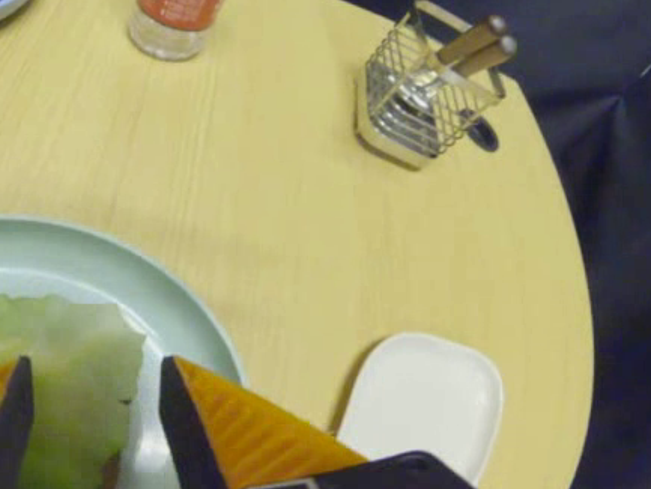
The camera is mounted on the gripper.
Distance of the small white tray near (423,396) relative to the pale green plate near (33,247)? -> 25.4 cm
Could you check which is nearer to the camera, the small white tray near (423,396) or the pale green plate near (33,247)? -> The pale green plate
Determine whether the spot at (284,137) is positioned at a distance of less than 10 cm from the camera. -> No
Identify the one closer to the camera: the spot at (62,349) or the spot at (257,370). -> The spot at (62,349)
Which of the spot at (508,247) or the spot at (391,45) is the shorter distance from the camera? -> The spot at (391,45)
the camera and the spot at (290,286) less than 20 cm apart? -> No
Say how far the spot at (391,45) is from the spot at (62,349). -> 34.8 cm
